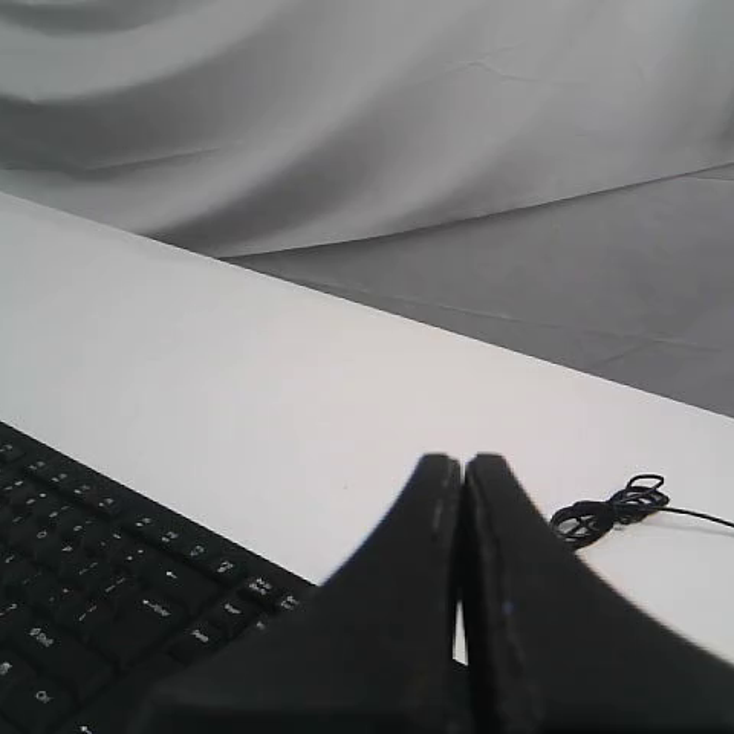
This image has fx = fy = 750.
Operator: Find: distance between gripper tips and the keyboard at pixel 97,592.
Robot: About 296 mm straight-line.
